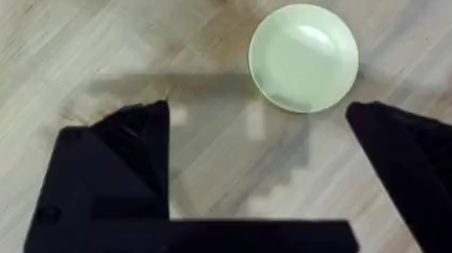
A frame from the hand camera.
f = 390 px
the cream-yellow plate, width
Use inches. Round it.

Around 4 inches.

I want to know how far the cream-yellow plate is from the camera. Use inches. Round it.

Around 16 inches.

